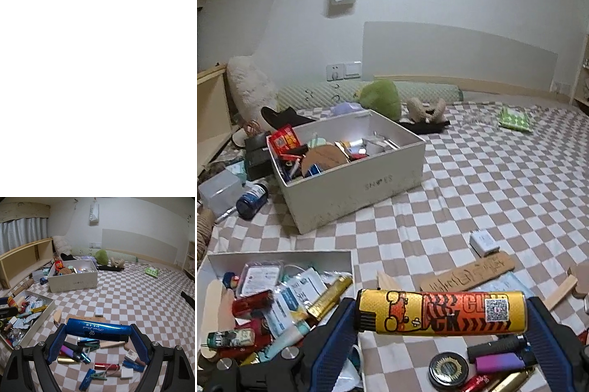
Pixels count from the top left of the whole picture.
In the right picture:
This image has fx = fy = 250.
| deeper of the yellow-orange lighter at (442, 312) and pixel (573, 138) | Pixel (573, 138). |
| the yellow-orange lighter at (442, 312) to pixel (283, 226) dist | 46 centimetres. |
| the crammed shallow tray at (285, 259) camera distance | 36 centimetres. |
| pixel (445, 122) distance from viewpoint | 90 centimetres. |
